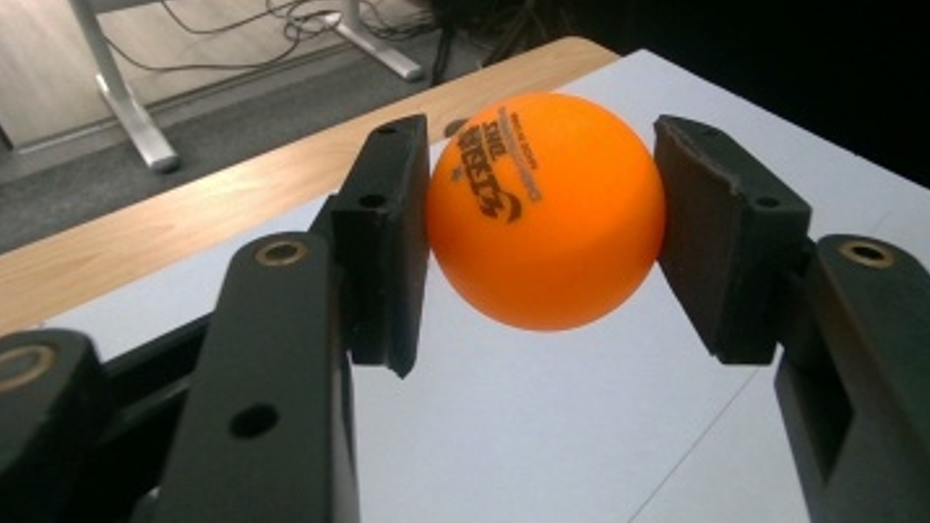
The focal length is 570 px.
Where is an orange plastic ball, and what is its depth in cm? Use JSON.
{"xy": [545, 212], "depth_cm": 9.1}
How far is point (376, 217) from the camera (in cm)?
8.0
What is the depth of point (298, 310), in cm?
6.6
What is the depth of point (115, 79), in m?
1.564
